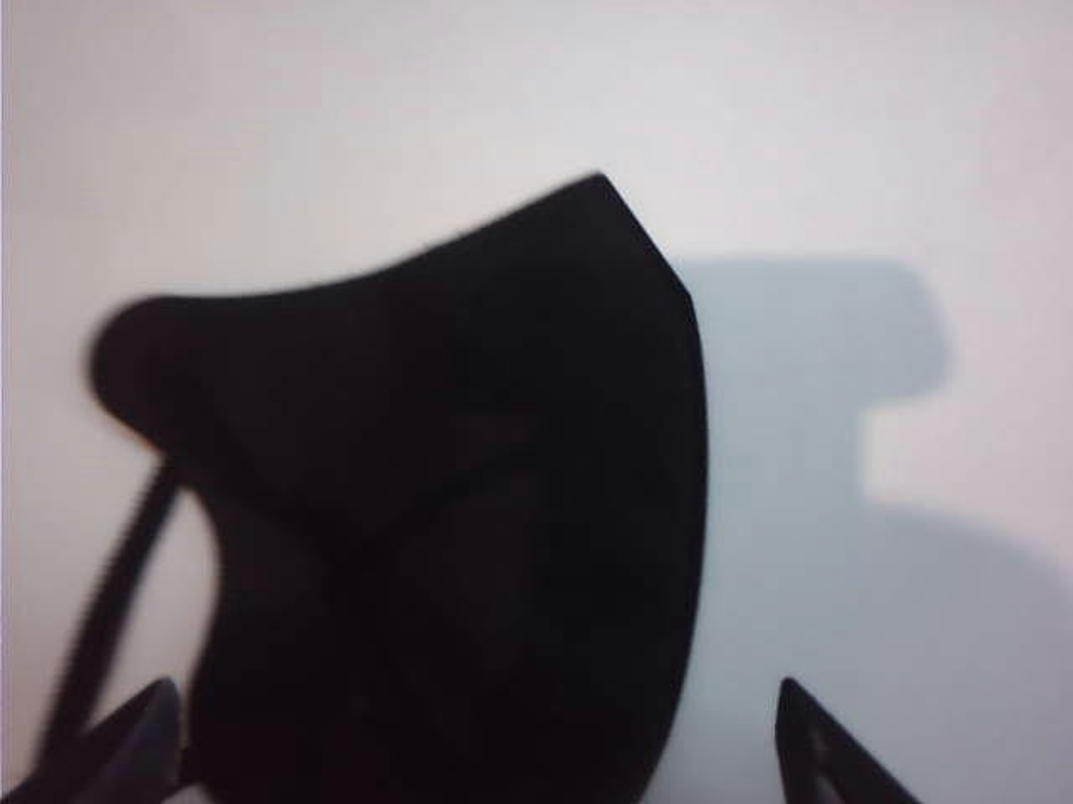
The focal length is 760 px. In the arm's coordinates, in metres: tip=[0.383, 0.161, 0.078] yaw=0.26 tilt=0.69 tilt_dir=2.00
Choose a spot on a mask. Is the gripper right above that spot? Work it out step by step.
Mask: pixel (470, 536)
Going straight down, the gripper lands at: (525, 641)
Error right in the image ≈ -0.010 m
Error up in the image ≈ 0.018 m
Image right, in the arm's axes = (cos(yaw), sin(yaw)) = (cos(0.26), sin(0.26)) = (0.966, 0.257)
Image up, in the arm's axes = (-sin(yaw), cos(yaw)) = (-0.257, 0.966)
Move = error right × image right + error up × image up = -0.010 × (0.966, 0.257) + 0.018 × (-0.257, 0.966) = (-0.014, 0.015) m
Target = tip + move = (0.383, 0.161) + (-0.014, 0.015) = (0.369, 0.176) m
Distance to move = √((-0.014)² + 0.015²) = 0.021 m
Lined up (within 0.02 m)? 0.021 ≥ 0.02, so no
